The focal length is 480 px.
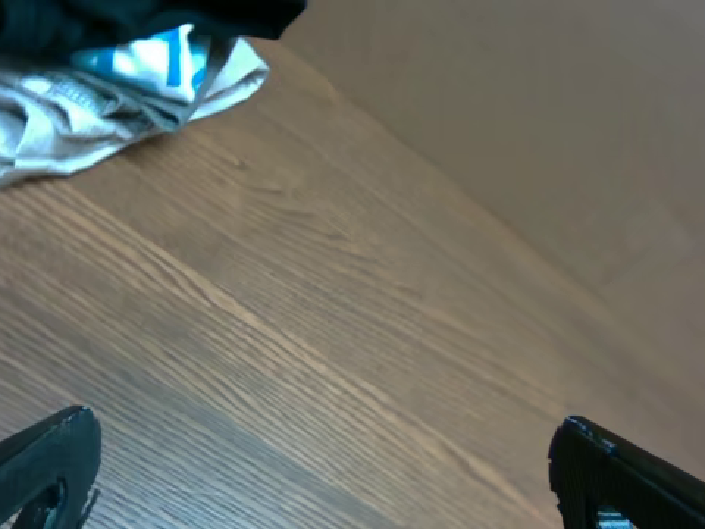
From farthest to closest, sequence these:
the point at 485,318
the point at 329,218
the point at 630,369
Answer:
the point at 630,369
the point at 485,318
the point at 329,218

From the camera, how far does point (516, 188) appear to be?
601 mm

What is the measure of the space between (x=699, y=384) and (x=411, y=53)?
61.9 centimetres

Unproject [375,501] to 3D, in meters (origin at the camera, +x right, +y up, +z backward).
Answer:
(0.012, -0.126, -0.252)

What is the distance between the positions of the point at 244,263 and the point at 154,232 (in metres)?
0.06

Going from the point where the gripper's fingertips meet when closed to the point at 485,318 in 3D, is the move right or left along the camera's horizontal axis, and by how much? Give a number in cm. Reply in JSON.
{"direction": "right", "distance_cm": 12.8}

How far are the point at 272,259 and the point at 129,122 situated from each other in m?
0.12

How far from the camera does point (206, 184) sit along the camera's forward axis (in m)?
0.32

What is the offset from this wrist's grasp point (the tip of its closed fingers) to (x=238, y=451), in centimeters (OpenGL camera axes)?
(-4.8, -5.5, -12.8)

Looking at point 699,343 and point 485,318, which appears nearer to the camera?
point 485,318

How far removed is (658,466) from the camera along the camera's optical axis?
0.07 metres

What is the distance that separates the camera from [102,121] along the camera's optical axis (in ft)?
0.82

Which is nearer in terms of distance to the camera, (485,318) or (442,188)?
(485,318)

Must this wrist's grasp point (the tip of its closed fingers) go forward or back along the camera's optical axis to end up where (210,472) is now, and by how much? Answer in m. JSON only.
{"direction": "forward", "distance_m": 0.114}

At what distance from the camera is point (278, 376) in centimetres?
26.2

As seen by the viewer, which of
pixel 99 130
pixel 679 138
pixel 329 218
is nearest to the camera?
pixel 99 130

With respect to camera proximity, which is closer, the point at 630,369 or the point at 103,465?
the point at 103,465

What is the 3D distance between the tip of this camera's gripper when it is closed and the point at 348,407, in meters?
0.19

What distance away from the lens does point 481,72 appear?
1.729 ft

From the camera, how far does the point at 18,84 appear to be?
0.22 meters

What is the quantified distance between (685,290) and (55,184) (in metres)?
0.71

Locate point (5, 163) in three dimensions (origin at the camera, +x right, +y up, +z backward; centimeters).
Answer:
(-16.6, 4.8, -21.8)

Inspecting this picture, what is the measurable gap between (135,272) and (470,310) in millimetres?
294

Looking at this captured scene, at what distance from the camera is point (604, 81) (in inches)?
19.96

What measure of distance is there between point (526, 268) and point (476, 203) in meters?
0.10

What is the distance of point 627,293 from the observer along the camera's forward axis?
65.8cm

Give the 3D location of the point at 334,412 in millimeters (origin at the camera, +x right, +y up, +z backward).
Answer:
(-11, -84, -272)
